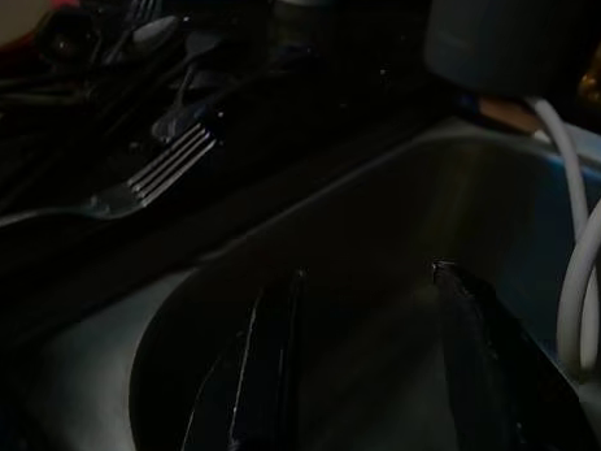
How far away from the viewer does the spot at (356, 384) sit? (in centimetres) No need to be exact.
44cm.
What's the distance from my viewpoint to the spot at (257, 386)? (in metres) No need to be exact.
0.07m.
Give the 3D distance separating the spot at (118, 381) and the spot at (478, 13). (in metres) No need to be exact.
0.34m.
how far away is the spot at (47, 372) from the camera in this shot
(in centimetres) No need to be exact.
20cm.
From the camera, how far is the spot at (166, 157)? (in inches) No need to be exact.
10in.
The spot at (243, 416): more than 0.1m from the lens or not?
Nope.
